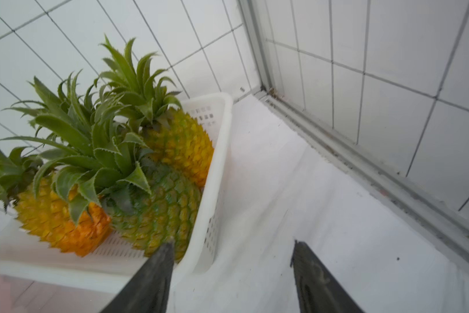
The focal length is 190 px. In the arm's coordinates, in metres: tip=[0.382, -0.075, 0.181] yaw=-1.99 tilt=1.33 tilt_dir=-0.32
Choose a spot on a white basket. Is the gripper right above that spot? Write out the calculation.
White basket: at (218, 177)
Spot straight below the gripper: below the image
Gap right in the image ≈ -0.045 m
Gap up in the image ≈ 0.101 m
Image right, in the arm's axes = (cos(yaw), sin(yaw)) = (cos(-1.99), sin(-1.99)) = (-0.407, -0.913)
Image up, in the arm's axes = (-sin(yaw), cos(yaw)) = (0.913, -0.407)
Move = gap right * image right + gap up * image up = -0.045 * (-0.407, -0.913) + 0.101 * (0.913, -0.407) = (0.111, 0.000) m
Goal = tip + move = (0.382, -0.075) + (0.111, 0.000) = (0.493, -0.075) m
Length of the move = sqrt(0.111^2 + 0.000^2) = 0.111 m
Lined up (within 0.02 m)? 0.111 >= 0.02, so no
